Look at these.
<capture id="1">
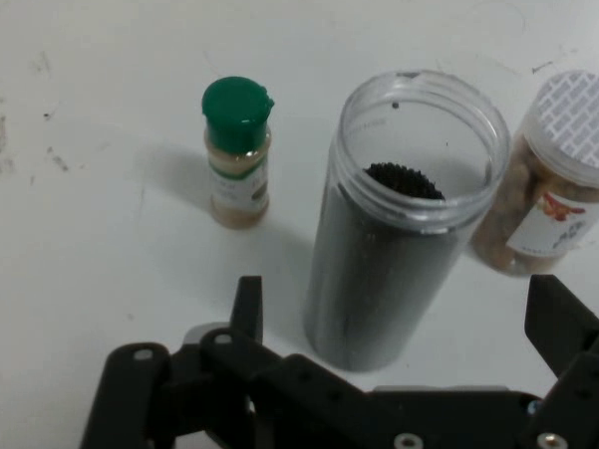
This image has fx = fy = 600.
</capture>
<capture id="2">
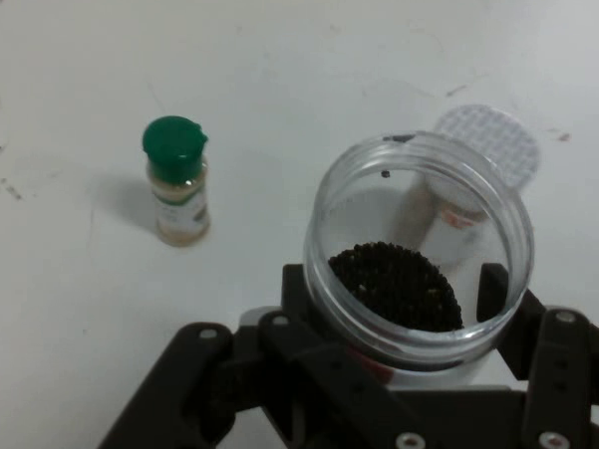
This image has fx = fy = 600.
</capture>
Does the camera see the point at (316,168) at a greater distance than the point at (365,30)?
no

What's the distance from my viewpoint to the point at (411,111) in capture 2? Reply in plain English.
About 51.8 centimeters.

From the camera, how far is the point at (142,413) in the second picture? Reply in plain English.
Around 11.1 centimeters.

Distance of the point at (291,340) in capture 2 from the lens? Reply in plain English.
Maybe 13.5 centimeters.

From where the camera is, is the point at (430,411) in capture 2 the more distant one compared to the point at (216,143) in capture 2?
no

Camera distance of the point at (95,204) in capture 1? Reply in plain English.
Somewhere near 39.7 centimeters.

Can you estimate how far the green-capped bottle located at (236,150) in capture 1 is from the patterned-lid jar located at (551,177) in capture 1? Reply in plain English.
The distance is about 16.3 centimeters.

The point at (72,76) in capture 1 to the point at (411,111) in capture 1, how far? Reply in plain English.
About 31.6 centimeters apart.

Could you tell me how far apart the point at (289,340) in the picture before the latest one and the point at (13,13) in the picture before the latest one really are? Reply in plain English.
Looks like 34.9 centimeters.

